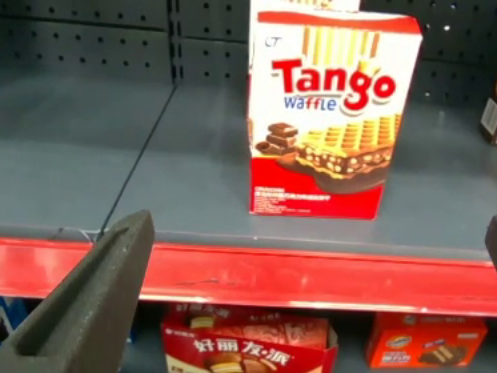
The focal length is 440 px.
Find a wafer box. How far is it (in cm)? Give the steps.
Position in the image: (333, 113)
Endpoints: (248, 107), (403, 110)
Span in the image = √((403 − 248)² + (110 − 107)²) = 155 px
Physical span ≈ 9.8 cm
Depth = focal length × physical span / span in the image = 440 × 9.8 / 155 = 27.8 cm
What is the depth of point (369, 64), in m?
0.26
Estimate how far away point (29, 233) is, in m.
0.29
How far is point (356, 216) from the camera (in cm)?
33.0
